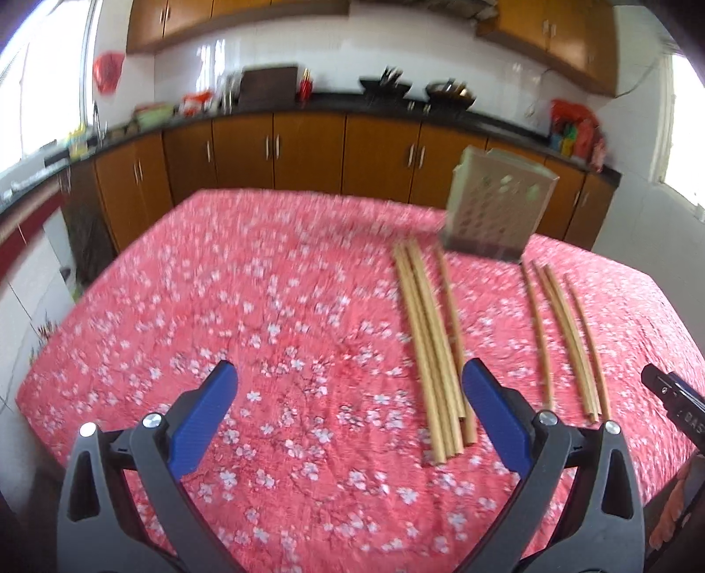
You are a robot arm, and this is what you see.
### How much distance separates the camera from the surface at <374, 116>?
1.142 m

### Work out how far the surface at <329, 129> is from the camera's viewpoint.
1.196 m

### does the surface at <314, 238> sit closer to the lens than the surface at <487, 113> does
Reply YES or NO.
YES

### How far does the surface at <298, 317> lie from the point of view of this shot?
0.237 m

### Which has the lower depth value, the surface at <175, 314> or the surface at <339, 259>?
The surface at <175, 314>

